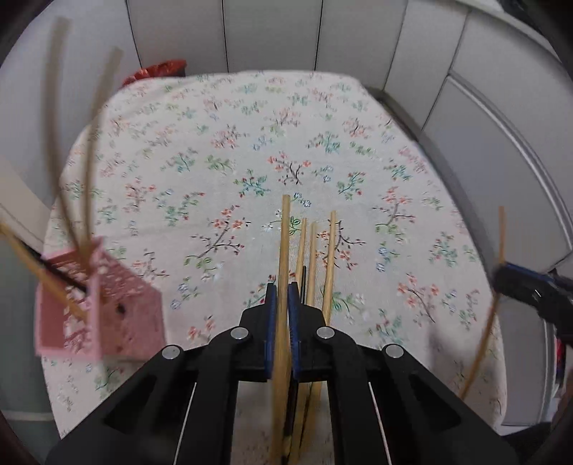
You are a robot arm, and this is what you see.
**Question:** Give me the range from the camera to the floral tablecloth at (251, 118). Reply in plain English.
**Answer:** From the lens, the floral tablecloth at (251, 118) is about 31.0 centimetres away.

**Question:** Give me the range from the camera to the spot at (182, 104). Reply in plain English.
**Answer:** From the lens, the spot at (182, 104) is about 33.5 centimetres away.

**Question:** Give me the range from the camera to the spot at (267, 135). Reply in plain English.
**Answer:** From the lens, the spot at (267, 135) is about 29.0 centimetres away.

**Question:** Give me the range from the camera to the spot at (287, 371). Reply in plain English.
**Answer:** From the lens, the spot at (287, 371) is about 14.8 centimetres away.

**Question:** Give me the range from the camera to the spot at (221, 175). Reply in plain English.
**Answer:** From the lens, the spot at (221, 175) is about 25.4 centimetres away.

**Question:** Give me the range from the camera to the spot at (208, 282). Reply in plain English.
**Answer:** From the lens, the spot at (208, 282) is about 19.4 centimetres away.

